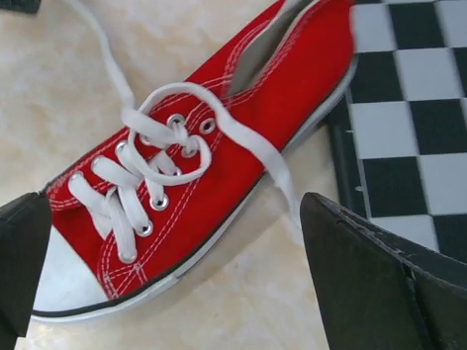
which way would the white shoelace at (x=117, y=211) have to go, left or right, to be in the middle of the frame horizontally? right
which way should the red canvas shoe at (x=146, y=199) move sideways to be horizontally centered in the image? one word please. right
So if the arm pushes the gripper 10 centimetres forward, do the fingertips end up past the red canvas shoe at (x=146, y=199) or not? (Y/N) Y
